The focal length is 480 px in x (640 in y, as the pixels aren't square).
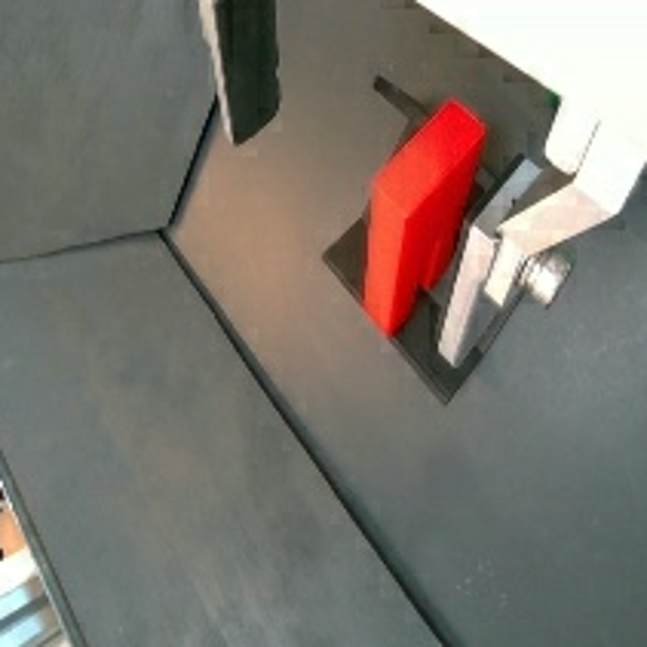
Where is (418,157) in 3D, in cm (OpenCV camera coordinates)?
(4.8, -6.3, 24.0)

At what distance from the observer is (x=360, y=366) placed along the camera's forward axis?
38.9cm

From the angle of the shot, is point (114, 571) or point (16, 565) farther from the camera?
point (16, 565)

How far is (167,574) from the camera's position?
381mm

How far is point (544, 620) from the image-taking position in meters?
0.33

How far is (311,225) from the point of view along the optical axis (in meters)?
0.40

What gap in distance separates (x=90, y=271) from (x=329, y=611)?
33.4 centimetres

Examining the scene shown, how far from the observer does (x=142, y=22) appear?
403 millimetres

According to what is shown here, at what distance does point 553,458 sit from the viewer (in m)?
0.32

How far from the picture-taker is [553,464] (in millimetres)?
319

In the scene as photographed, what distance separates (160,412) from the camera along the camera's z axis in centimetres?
42.6

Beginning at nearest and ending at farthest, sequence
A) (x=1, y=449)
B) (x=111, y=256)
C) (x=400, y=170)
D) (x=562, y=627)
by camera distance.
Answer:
1. (x=400, y=170)
2. (x=562, y=627)
3. (x=1, y=449)
4. (x=111, y=256)

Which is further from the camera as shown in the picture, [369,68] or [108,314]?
[108,314]

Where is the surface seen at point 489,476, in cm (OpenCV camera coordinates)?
(11.8, 8.2, 34.2)

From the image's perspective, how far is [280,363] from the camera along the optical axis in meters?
0.43

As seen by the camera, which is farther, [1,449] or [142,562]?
[1,449]

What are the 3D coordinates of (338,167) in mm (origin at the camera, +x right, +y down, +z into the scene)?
(12, -95, 382)

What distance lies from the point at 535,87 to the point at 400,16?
0.10 m

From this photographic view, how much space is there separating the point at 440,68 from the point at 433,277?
0.370 ft

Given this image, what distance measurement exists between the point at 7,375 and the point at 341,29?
381 millimetres

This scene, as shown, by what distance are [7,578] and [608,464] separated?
1.585ft

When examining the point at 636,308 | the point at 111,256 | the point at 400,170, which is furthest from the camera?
the point at 111,256

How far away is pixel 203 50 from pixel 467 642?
422mm
